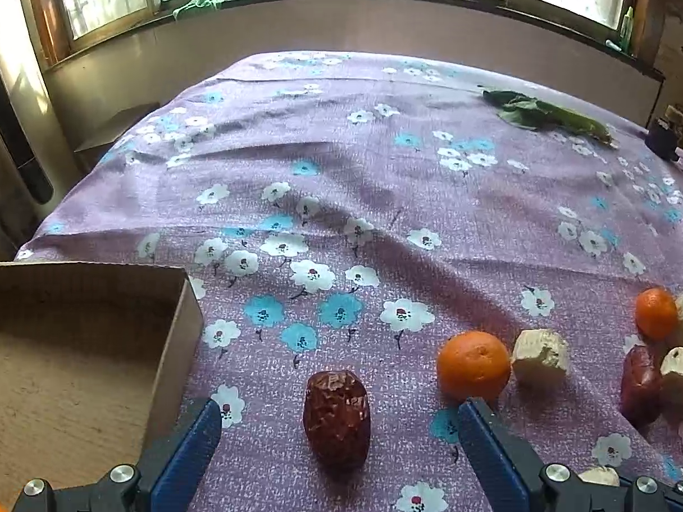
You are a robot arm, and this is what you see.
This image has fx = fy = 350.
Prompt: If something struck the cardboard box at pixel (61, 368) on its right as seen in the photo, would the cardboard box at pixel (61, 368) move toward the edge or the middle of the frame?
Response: the edge

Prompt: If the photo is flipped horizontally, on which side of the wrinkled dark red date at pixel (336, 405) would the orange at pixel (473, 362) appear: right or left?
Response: left

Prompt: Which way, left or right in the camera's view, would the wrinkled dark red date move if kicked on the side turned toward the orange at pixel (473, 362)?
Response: left

